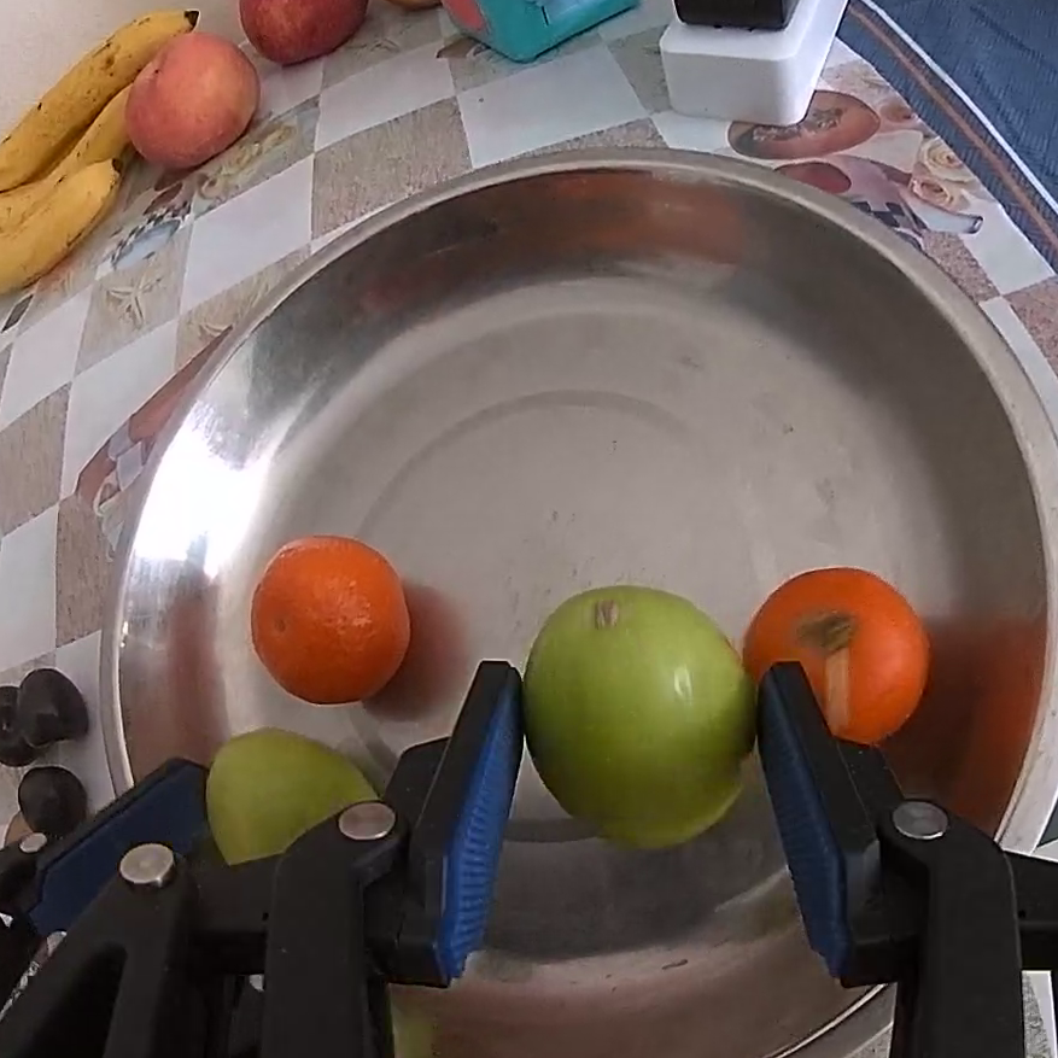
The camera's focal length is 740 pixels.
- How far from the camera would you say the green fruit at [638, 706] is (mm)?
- Approximately 104 mm
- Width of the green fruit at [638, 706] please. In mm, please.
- Approximately 36 mm
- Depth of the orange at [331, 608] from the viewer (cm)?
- Approximately 14.9 cm
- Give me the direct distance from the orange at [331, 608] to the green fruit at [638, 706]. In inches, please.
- Approximately 3.2 in
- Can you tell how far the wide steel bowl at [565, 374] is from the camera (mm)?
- Approximately 200 mm
